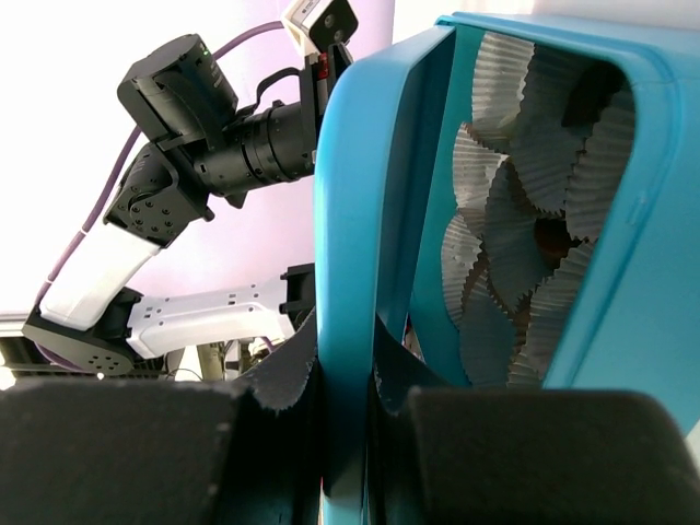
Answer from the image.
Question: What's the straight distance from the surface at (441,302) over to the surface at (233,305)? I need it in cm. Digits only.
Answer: 28.2

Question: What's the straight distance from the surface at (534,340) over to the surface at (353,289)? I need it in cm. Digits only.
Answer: 13.3

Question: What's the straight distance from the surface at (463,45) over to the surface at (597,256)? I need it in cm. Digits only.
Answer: 17.8

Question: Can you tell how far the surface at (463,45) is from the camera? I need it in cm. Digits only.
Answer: 23.1

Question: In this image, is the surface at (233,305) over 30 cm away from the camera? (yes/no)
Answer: Yes

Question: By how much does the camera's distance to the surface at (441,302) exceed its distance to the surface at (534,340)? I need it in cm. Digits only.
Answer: 10.9

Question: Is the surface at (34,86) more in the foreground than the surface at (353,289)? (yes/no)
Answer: No

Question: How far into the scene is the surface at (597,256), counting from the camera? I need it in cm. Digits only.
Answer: 9.7

